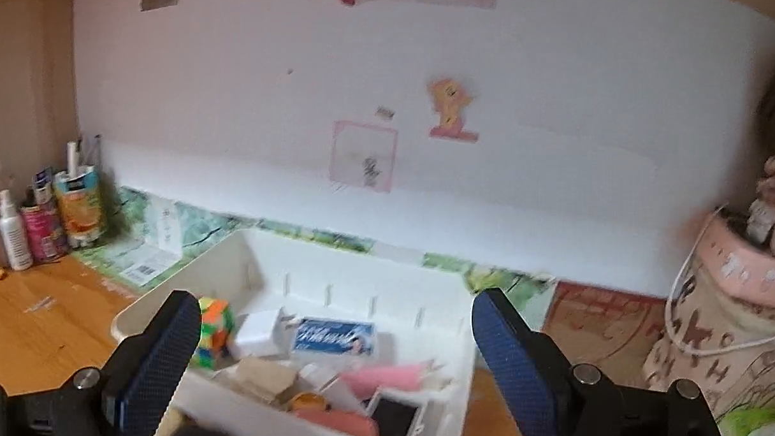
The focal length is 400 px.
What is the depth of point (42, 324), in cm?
39.5
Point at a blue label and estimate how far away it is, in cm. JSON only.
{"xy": [316, 333], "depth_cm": 40.1}
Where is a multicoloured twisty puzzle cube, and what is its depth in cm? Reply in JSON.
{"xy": [217, 316], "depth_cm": 38.1}
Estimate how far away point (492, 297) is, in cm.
9.9
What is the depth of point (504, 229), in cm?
39.1
